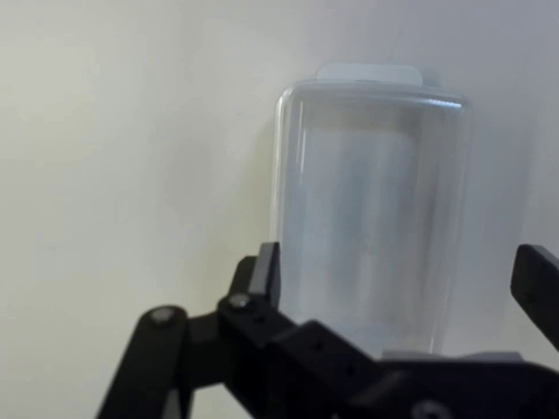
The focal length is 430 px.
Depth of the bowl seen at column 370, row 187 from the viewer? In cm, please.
Roughly 25.6 cm.

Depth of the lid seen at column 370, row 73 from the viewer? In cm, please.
Roughly 24.6 cm.

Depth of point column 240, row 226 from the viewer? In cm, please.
Roughly 27.5 cm.

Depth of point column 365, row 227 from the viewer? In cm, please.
Roughly 26.1 cm.

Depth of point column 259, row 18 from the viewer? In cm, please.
Roughly 24.9 cm.

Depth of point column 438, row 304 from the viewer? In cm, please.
Roughly 26.7 cm.

